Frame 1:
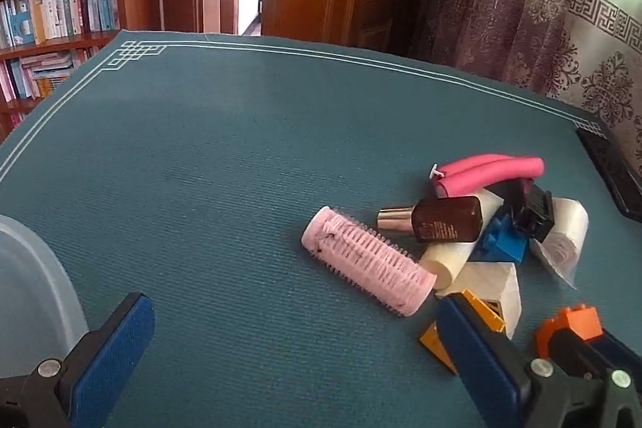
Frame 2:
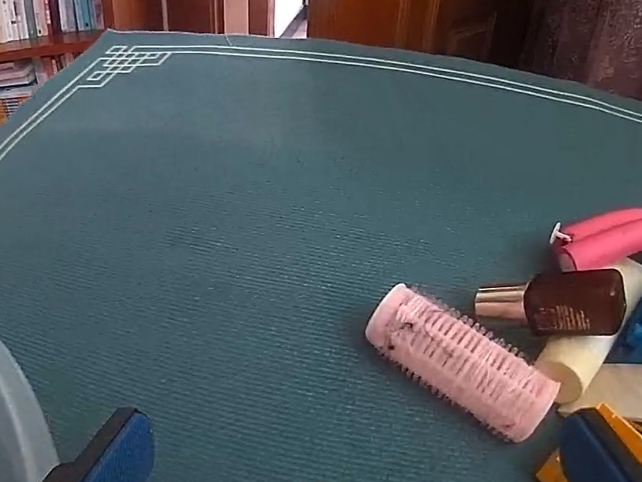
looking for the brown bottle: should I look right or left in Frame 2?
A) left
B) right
B

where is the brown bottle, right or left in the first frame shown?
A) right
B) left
A

